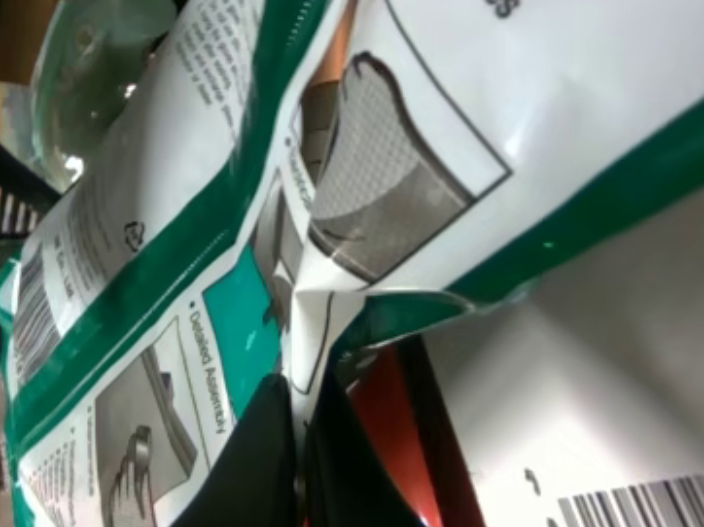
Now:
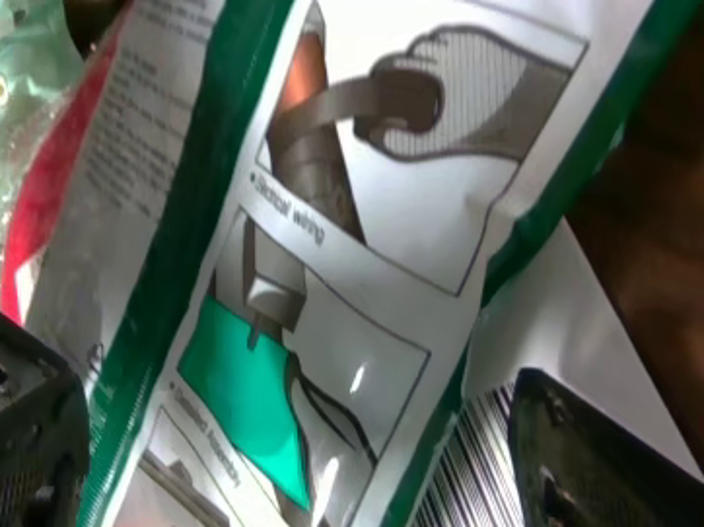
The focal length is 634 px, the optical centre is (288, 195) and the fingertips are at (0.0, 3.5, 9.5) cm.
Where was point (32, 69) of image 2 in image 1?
[120, 17]
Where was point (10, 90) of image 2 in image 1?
[98, 39]
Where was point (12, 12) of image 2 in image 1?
out of view
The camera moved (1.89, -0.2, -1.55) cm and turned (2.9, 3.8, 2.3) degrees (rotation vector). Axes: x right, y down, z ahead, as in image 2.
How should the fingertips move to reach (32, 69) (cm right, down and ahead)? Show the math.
Match in image 1: (120, 17)
Lens distortion: small
With the camera's turn undone = (120, 17) rotated by (-2.9, -3.8, -2.3) degrees = (70, 56)
Disparity in x = 70 - 32 = 38 px
Pixels from centre = 70 - 288 = -218 px
Depth = (focal length × move right - pixels from centre × move ahead) / disparity = (634 × 1.89 - (-218) × (-1.55)) / 38 = (1198.26 - 337.9) / 38 = 860.36 / 38 = 22.6 cm
Right of the camera = (x - centre x) × depth / focal length = (32 - 288) × 22.6 / 634 = -9.1 cm
Down from the camera = (y - centre y) × depth / focal length = (69 - 195) × 22.6 / 634 = -4.5 cm
From the fingertips = (right, down, depth) - fingertips = (-9.1, -4.5, 22.6) - (0.0, 3.5, 9.5) = (-9.1, -8.0, 13.1) cm
Between the fingers? no
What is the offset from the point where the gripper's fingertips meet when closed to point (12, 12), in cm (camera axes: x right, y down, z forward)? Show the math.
Match in image 1: out of view, so can't triangulate
Depth by eye ≈ 24.2 cm
Right of the camera = (x - centre x) × depth / focal length = (12 - 288) × 24.2 / 634 = -10.5 cm
Down from the camera = (y - centre y) × depth / focal length = (12 - 195) × 24.2 / 634 = -7.0 cm
From the fingertips = (right, down, depth) - fingertips = (-10.5, -7.0, 24.2) - (0.0, 3.5, 9.5) = (-10.5, -10.5, 14.7) cm
Between the fingers? no
